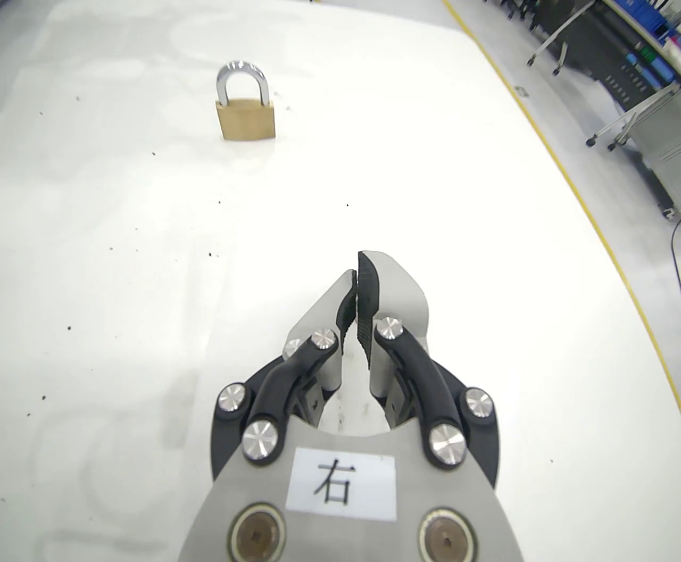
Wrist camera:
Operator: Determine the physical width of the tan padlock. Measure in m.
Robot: It's about 0.045 meters across.
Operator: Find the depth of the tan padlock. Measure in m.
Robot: The camera is 0.210 meters from the tan padlock.
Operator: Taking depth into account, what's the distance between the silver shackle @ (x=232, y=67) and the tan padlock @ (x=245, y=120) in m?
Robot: I'd say 0.038 meters.
